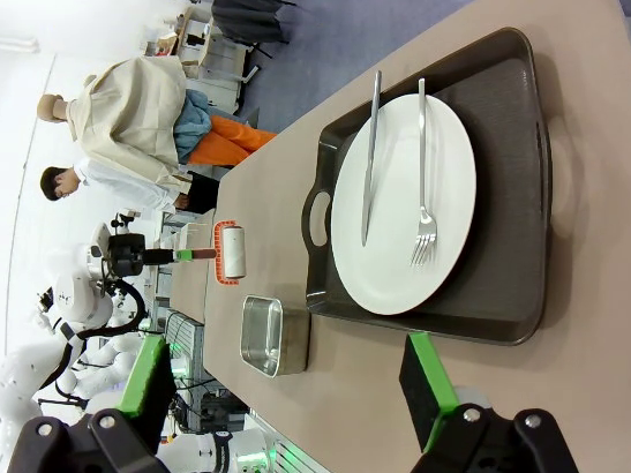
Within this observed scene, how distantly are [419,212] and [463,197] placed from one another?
0.072 metres

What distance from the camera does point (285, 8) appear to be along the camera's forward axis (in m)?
3.495

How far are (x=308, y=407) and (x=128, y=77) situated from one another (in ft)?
5.953

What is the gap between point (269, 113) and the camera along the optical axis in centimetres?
339.4

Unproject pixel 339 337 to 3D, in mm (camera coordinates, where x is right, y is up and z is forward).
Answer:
(35, -143, 584)

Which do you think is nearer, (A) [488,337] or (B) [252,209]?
(A) [488,337]

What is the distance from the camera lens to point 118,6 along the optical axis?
12.580ft

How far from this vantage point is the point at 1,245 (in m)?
3.698

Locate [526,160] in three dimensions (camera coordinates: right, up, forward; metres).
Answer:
(0.195, 0.069, 0.350)

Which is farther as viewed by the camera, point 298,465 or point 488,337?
point 298,465

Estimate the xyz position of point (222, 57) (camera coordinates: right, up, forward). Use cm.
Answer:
(-95.5, 186.0, 400.6)

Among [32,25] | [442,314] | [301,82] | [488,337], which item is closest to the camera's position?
[488,337]

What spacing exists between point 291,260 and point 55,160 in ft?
14.518

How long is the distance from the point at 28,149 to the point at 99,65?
1325 millimetres

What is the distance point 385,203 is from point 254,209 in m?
0.524

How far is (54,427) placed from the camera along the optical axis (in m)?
0.082

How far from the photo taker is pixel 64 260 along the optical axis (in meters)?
0.781

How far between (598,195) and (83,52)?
213.63 inches

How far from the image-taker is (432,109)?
44.3 cm

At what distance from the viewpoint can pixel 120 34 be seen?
4144mm

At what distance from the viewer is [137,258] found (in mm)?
808

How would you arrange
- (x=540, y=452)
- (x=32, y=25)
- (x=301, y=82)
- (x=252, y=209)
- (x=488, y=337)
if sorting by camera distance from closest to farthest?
(x=540, y=452) → (x=488, y=337) → (x=252, y=209) → (x=301, y=82) → (x=32, y=25)

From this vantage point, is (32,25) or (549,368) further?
(32,25)
